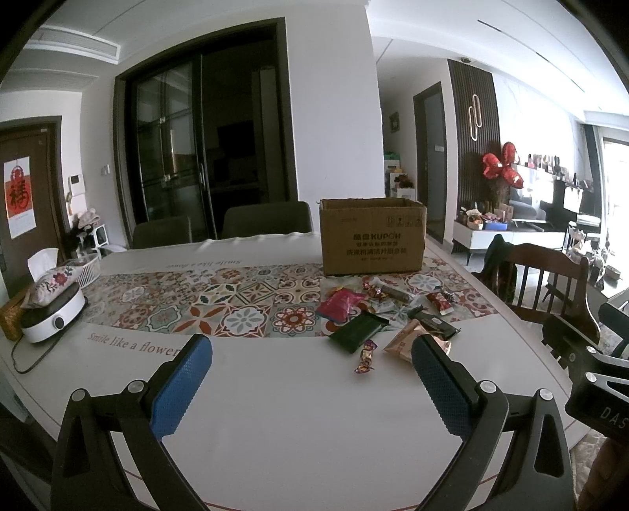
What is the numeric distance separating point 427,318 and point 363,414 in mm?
201

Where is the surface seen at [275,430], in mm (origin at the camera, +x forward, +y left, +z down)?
(216, 39, 176)

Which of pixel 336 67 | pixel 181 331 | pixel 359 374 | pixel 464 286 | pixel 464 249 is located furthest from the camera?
pixel 464 249

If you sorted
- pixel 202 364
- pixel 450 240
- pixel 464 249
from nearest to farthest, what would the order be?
pixel 202 364
pixel 464 249
pixel 450 240

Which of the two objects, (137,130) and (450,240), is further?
(450,240)

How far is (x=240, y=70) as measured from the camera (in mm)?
1349

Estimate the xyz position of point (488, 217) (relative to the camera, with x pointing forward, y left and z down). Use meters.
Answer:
(2.027, -1.871, -0.531)

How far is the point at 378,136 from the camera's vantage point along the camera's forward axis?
1418 mm

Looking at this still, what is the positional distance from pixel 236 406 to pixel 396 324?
27.0cm

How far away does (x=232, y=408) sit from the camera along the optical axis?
24.1 cm

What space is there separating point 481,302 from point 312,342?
13.36 inches

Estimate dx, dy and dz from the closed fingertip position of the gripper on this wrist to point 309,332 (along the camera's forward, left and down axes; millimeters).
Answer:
(242, 3, 68)

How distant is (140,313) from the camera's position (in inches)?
17.22

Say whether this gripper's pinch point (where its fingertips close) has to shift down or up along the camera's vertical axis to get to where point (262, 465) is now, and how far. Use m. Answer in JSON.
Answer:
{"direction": "down", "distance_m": 0.160}

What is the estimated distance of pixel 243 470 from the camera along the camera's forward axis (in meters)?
0.168

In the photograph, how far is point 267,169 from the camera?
5.526ft

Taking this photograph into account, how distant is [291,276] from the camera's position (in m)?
0.561

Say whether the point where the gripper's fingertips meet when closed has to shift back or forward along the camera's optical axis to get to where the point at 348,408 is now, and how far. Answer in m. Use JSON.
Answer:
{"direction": "forward", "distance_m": 0.108}

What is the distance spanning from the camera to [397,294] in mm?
434

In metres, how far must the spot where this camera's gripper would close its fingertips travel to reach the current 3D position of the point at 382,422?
0.175

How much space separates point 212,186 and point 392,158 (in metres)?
3.397

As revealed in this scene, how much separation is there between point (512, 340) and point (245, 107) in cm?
198.4

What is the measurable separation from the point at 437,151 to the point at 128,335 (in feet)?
11.589

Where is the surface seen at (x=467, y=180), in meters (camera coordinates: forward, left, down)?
(2.172, -1.741, -0.969)

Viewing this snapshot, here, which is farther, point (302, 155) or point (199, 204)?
point (199, 204)

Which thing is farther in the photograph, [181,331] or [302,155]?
[302,155]

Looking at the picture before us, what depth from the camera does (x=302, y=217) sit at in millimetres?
934
